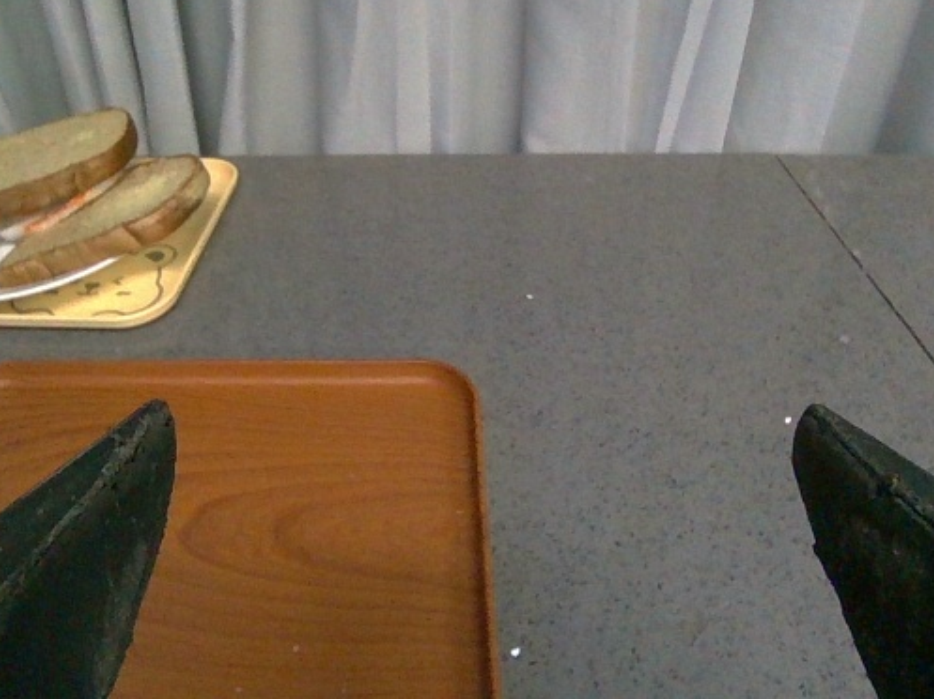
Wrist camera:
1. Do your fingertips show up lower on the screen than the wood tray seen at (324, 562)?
no
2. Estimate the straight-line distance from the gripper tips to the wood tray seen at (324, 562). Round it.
about 28 cm
